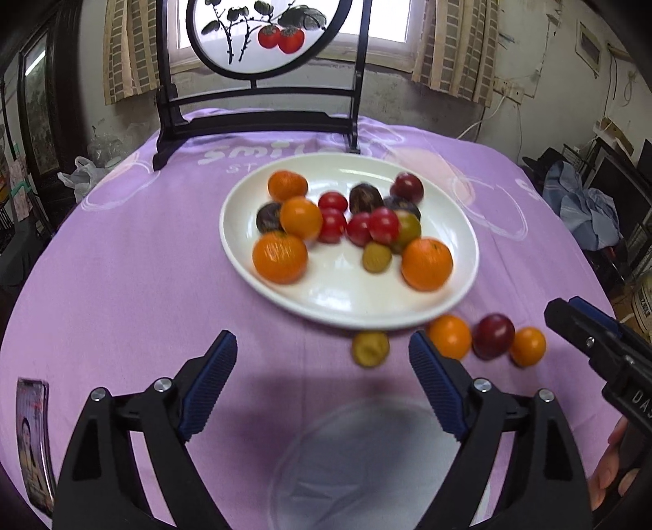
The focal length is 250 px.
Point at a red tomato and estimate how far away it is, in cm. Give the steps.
Pixel: (382, 224)
Edges: (368, 220), (399, 231)
Size in pixels = √((399 − 368)² + (231 − 220)²) = 33 px
True size ≈ 2.6 cm
Distance = focal length × true size ÷ size in pixels = 250 × 2.6 ÷ 33 = 19.7 cm
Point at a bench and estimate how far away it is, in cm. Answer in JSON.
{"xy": [122, 264], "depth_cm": 20.5}
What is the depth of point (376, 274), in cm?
21.5
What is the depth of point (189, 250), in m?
0.225
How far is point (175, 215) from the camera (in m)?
0.258
